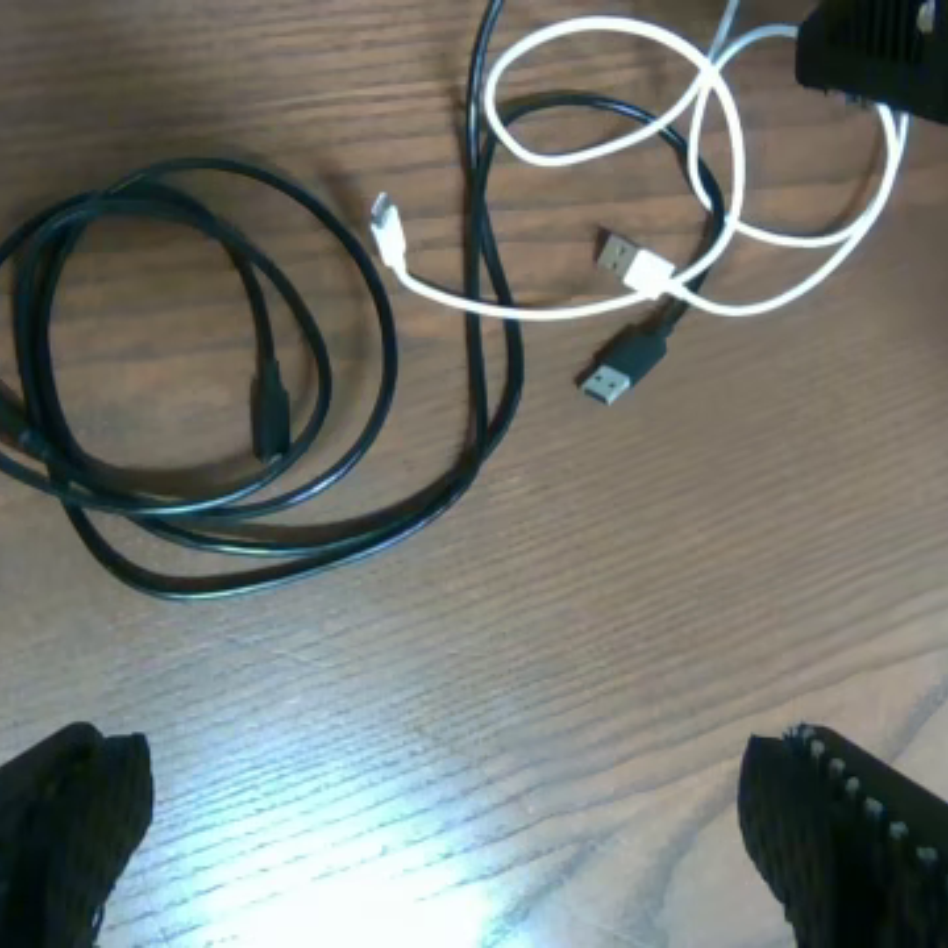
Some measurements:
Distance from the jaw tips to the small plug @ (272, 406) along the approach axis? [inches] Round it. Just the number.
7
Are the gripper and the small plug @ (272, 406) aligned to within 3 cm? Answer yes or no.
no
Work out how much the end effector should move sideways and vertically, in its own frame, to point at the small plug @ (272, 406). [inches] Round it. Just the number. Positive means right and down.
-2, 1
